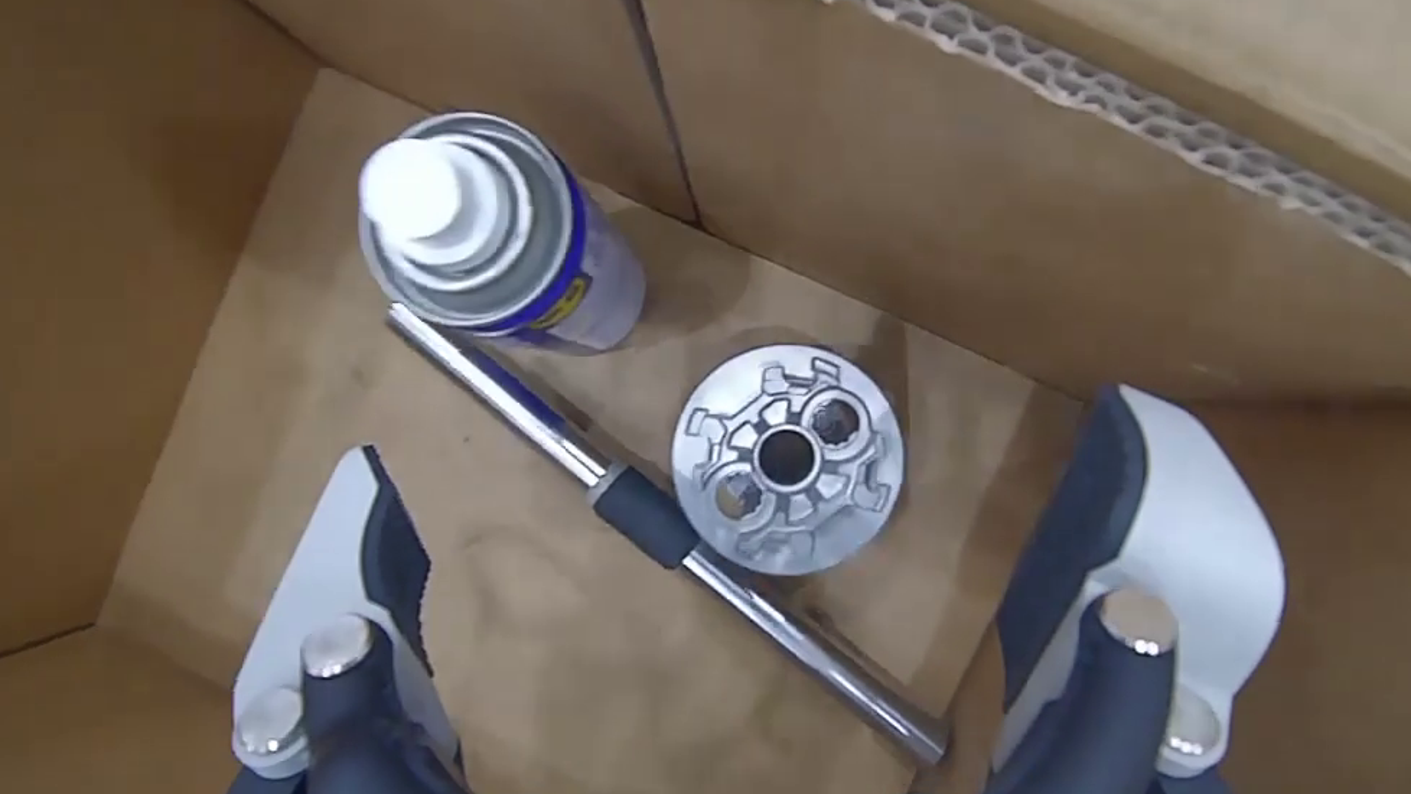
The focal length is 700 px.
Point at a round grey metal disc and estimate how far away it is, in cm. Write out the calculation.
Location: (789, 465)
Opposite edges: (671, 459), (903, 459)
Apparent span = 903 - 671 = 232 px
Actual span ≈ 7.0 cm
Distance = focal length · actual span / apparent span = 700 · 7.0 / 232 = 21.1 cm
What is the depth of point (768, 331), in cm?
23.7
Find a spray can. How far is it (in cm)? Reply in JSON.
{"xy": [475, 227], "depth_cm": 13.0}
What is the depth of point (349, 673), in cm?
7.2
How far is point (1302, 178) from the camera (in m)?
0.078
